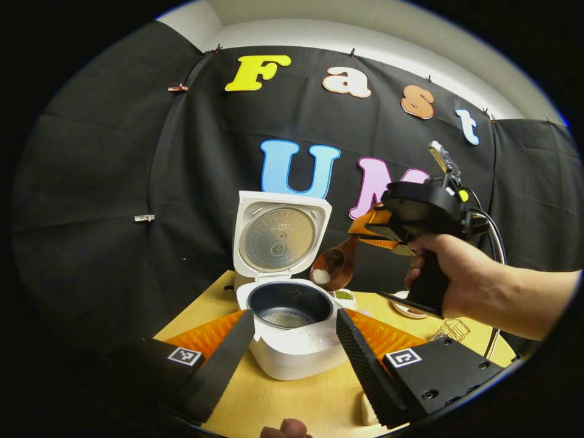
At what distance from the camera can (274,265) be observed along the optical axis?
521 millimetres

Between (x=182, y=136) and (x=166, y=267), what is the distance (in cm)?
72.4

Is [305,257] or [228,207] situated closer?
[305,257]

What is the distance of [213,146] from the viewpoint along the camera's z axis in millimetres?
748

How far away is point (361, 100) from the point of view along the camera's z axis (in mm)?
695

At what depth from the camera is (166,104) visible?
648 mm

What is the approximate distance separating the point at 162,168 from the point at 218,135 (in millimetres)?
309

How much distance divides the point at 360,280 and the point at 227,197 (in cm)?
71.6

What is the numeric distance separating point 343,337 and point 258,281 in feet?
1.39

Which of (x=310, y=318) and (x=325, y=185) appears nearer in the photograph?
(x=310, y=318)

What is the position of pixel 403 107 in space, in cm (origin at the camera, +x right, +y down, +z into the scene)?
(52.8, -61.2, 67.9)

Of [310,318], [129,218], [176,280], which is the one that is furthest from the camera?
[176,280]

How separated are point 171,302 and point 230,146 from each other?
0.96 meters

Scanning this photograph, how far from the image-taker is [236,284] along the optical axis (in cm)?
62.8

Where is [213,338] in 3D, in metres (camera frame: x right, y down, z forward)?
(-0.048, 0.082, 0.090)

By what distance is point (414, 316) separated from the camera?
54.3cm

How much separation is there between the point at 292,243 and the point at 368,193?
1.466ft

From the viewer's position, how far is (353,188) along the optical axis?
765mm

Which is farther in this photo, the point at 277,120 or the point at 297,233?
the point at 277,120

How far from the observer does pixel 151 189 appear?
2.385ft

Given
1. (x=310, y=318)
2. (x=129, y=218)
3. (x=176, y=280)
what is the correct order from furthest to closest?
(x=176, y=280) > (x=129, y=218) > (x=310, y=318)

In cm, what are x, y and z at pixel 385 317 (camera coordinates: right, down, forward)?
(33.7, 39.7, 55.6)

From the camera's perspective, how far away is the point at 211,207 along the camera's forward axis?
31.15 inches
